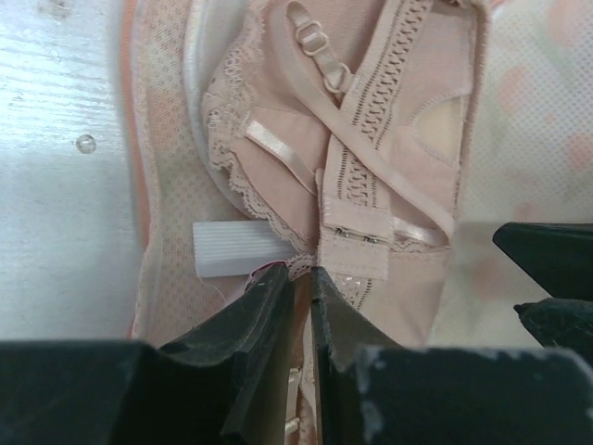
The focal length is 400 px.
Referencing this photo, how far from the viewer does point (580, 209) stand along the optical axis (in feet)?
0.794

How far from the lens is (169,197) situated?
157 millimetres

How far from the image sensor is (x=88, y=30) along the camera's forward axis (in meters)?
0.147

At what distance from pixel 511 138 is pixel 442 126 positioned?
8.2 centimetres

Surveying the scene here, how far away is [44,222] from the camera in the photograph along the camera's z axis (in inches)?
5.83

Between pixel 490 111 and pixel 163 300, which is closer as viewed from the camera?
pixel 163 300

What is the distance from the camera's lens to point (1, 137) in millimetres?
138

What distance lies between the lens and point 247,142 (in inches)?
5.76

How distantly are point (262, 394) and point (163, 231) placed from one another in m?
0.093

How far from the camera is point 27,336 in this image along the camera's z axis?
0.150 m

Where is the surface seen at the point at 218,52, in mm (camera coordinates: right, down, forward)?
(-29, -63, 151)

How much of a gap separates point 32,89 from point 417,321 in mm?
186

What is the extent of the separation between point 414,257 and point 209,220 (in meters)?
0.095

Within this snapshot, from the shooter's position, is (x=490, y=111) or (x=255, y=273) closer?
(x=255, y=273)

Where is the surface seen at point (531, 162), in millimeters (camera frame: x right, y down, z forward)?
(144, -37, 238)

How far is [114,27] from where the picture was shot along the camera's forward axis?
151mm

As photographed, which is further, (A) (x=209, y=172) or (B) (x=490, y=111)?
(B) (x=490, y=111)
